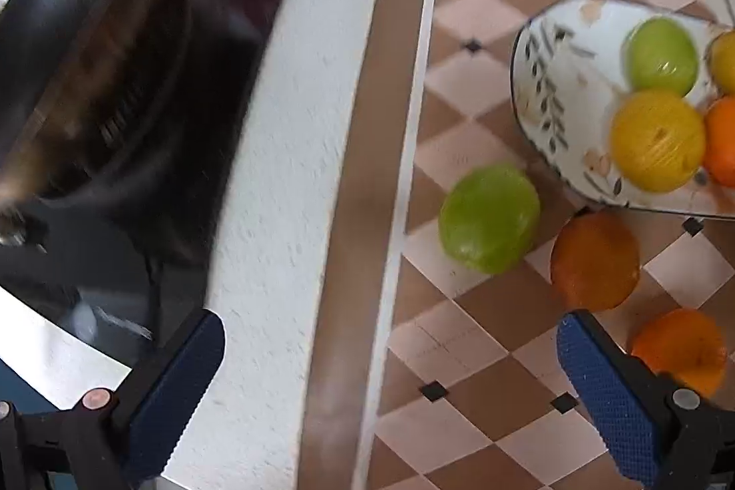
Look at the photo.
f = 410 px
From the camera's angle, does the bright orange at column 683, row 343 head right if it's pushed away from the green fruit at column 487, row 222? Yes
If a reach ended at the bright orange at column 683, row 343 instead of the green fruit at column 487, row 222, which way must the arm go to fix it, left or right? Left
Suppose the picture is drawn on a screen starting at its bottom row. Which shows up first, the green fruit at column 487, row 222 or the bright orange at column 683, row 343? The bright orange
